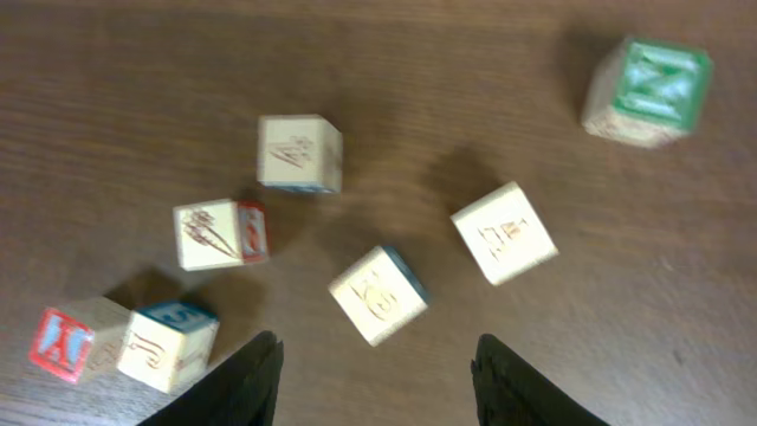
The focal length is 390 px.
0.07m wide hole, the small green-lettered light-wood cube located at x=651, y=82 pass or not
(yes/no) Yes
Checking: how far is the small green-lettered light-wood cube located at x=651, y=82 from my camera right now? I'd estimate 0.148m.
